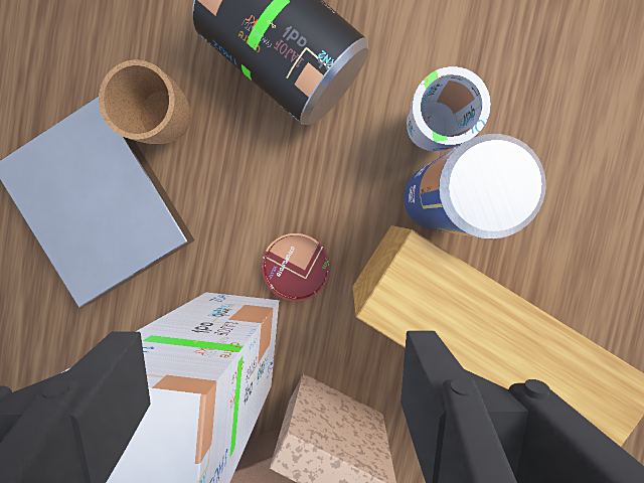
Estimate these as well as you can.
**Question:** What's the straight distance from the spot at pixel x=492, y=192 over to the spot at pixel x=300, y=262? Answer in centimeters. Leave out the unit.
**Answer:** 18

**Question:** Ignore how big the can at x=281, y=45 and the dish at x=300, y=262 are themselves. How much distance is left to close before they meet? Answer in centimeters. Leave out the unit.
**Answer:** 9

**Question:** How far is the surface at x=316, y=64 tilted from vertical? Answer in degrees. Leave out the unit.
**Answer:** 80

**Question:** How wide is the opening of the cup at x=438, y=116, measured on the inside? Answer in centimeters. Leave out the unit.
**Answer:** 4

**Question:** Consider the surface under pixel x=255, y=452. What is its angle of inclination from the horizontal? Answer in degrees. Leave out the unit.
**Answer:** 90

